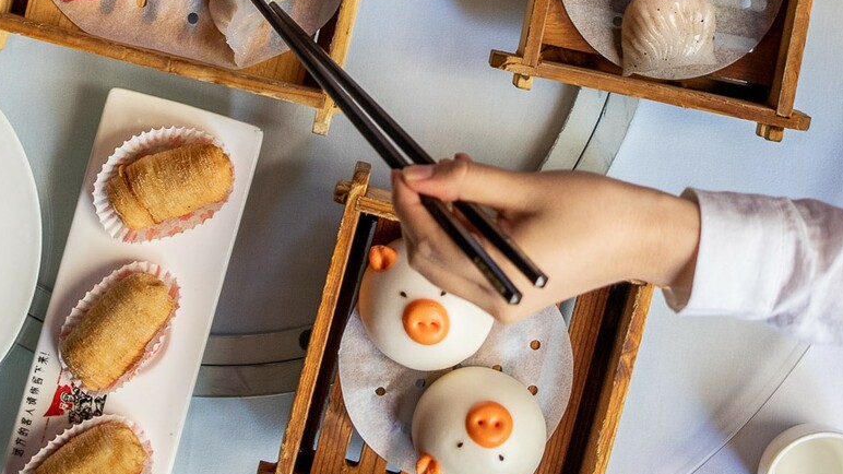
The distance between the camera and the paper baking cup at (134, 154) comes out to 630 millimetres.
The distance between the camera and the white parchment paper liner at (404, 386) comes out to 599 millimetres.
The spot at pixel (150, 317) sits 615 millimetres from the camera.
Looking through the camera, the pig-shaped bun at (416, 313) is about 560 millimetres away.
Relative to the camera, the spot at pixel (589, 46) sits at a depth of 606 millimetres.
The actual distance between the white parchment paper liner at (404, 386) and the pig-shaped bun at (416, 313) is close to 56 millimetres.
